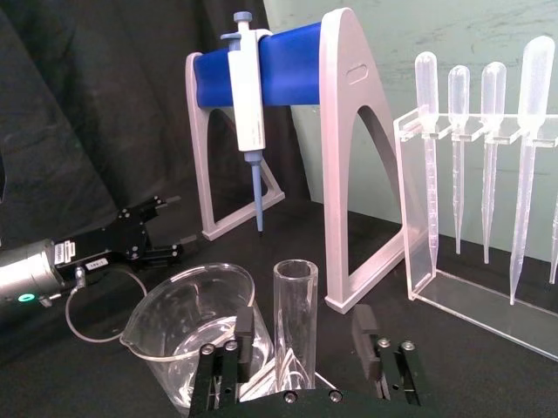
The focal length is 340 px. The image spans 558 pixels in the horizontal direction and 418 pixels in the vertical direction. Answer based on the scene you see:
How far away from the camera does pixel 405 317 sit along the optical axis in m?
0.34

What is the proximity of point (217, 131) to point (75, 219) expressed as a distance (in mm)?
396

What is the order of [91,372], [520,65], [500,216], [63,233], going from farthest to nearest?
[63,233] → [500,216] → [520,65] → [91,372]

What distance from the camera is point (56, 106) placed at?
0.68 meters

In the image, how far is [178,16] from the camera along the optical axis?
0.76 metres

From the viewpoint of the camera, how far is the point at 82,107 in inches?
28.11

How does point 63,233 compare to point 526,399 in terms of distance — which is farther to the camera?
point 63,233

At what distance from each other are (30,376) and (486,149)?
51.8cm

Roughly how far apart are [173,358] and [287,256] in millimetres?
281

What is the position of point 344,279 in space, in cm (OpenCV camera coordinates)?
(6.8, 7.3, 35.3)

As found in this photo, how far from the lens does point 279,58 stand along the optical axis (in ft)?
1.13

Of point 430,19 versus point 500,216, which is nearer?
point 430,19

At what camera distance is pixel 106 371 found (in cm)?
37.5

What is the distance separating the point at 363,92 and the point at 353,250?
220mm

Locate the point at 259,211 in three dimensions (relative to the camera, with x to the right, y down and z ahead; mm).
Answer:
(-23, 2, 414)

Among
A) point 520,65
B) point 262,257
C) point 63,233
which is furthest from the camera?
point 63,233

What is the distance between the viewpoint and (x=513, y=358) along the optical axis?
27.7cm

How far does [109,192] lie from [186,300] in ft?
1.98

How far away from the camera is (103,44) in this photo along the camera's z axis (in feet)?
2.32

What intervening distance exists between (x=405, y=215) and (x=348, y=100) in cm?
11.5

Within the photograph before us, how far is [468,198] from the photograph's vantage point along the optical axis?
2.331 ft

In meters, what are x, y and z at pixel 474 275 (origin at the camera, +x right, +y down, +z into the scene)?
(0.209, 0.070, 0.363)
